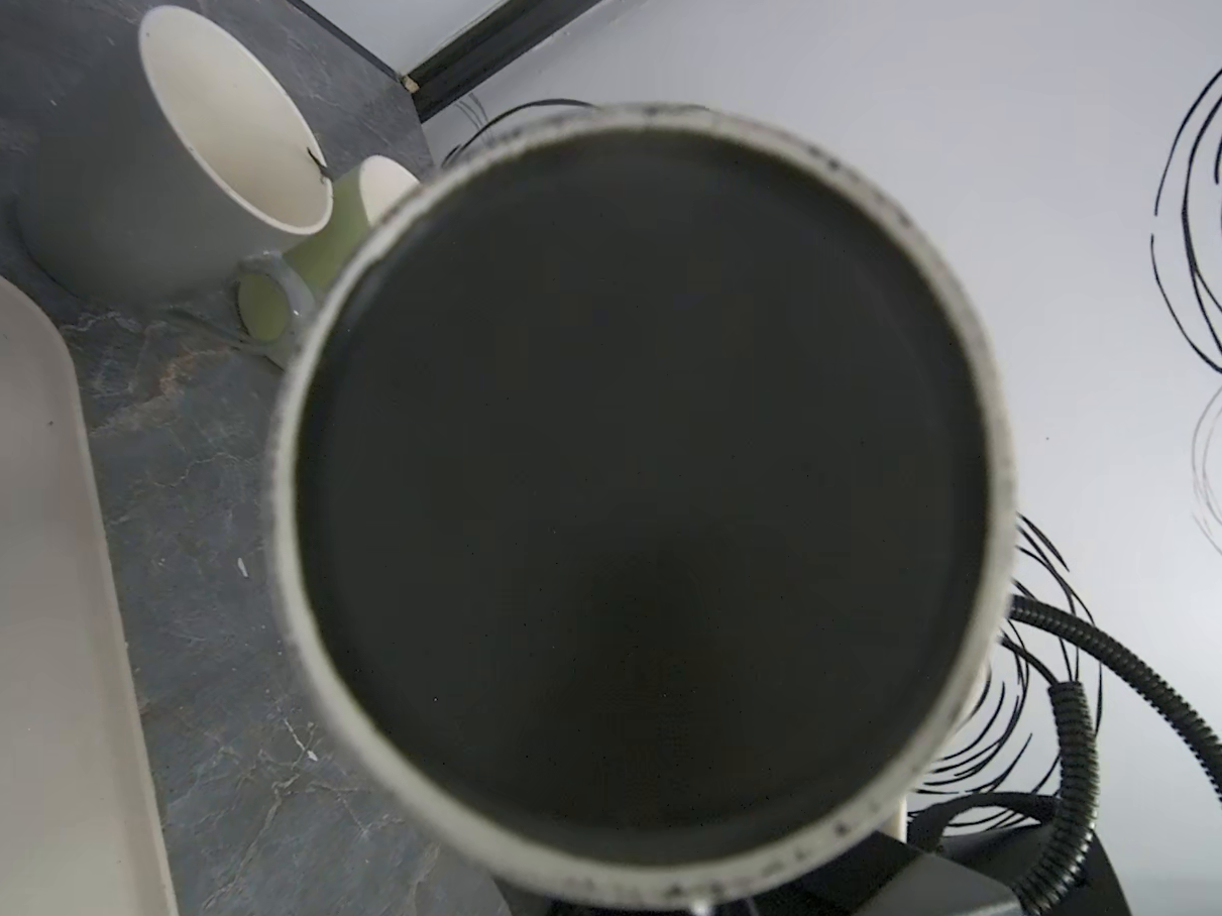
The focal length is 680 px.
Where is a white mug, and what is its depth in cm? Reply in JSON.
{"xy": [176, 181], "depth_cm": 24.2}
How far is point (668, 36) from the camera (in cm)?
62.4
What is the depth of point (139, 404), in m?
0.30
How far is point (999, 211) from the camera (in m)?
0.56
